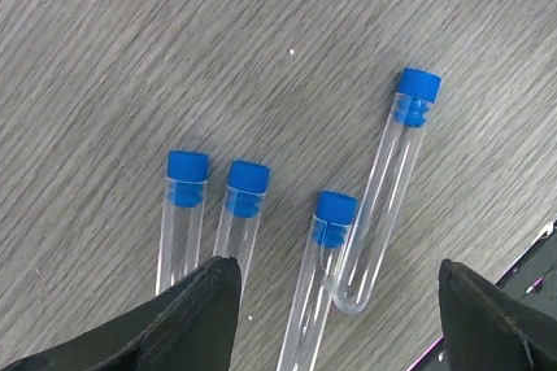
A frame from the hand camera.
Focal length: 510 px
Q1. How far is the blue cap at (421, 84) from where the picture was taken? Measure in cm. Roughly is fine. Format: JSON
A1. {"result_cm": 16}

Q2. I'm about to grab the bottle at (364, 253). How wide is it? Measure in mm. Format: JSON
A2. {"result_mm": 13}

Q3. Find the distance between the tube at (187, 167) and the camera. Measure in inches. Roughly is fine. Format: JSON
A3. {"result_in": 6}

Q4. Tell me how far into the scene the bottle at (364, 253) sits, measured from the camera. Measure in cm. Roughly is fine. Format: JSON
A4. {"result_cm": 18}

